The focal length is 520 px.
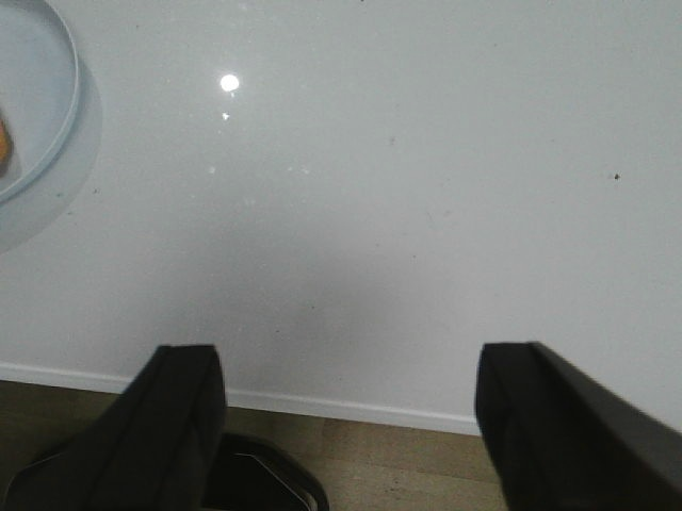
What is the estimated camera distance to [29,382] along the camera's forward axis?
0.316 metres

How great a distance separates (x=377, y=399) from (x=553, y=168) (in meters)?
0.190

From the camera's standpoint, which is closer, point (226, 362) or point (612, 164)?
point (226, 362)

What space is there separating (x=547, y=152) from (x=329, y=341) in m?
0.192

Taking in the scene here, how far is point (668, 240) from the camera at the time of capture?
339 mm

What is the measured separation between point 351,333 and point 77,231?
18.6 cm

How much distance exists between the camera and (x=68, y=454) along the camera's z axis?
3.05 inches

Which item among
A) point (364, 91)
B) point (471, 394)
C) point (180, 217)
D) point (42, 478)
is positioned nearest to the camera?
point (42, 478)

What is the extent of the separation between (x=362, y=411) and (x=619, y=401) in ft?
0.789

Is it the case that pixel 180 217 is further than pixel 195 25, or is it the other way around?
pixel 195 25

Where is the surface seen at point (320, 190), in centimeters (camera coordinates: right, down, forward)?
(-1.1, -3.5, 34.6)

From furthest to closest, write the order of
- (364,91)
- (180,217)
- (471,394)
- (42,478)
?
(364,91), (180,217), (471,394), (42,478)

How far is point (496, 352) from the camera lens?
4.09 inches

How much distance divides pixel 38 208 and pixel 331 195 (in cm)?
18.9

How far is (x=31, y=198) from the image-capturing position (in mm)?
342

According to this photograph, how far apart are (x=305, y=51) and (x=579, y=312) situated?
0.826ft

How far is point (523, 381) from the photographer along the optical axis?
0.311 ft

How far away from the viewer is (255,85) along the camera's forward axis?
1.198 feet

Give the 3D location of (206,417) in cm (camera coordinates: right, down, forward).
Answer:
(-2.4, 3.2, 9.5)

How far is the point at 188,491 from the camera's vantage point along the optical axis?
0.272 feet

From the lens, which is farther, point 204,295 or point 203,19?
point 203,19

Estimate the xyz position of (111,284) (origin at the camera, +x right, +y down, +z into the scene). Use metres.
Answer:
(-0.141, 0.026, 0.328)

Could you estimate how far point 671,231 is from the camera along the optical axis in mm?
340
